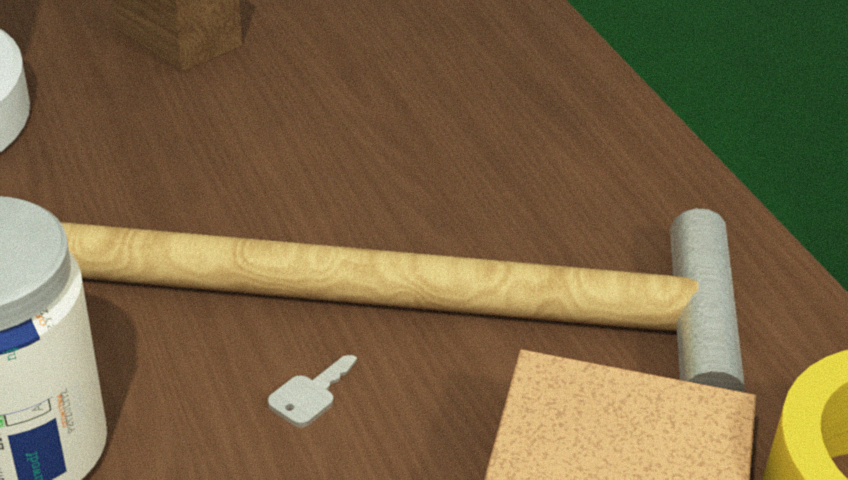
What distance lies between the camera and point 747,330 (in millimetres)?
627

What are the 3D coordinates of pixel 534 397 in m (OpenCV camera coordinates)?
(0.044, 0.063, 0.549)

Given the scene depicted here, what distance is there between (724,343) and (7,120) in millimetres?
379

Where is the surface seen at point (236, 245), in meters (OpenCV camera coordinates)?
(-0.085, 0.002, 0.622)

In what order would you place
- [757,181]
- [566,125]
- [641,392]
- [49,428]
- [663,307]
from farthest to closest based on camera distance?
[757,181] → [566,125] → [663,307] → [641,392] → [49,428]

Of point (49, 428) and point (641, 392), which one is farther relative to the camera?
point (641, 392)

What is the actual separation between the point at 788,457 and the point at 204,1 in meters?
0.421

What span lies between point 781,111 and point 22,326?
2.069 m

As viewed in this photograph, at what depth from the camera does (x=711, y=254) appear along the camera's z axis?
0.627 metres

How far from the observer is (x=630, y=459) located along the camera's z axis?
525mm

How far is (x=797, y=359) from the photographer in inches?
24.16

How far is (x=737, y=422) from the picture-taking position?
54.2cm

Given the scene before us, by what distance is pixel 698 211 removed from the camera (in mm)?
652

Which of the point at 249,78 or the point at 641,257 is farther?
the point at 249,78

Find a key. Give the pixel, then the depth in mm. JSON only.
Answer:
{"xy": [308, 394], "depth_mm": 583}

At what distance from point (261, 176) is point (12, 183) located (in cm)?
12.6

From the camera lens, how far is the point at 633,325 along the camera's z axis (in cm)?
61.6

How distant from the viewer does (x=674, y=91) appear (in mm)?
2424
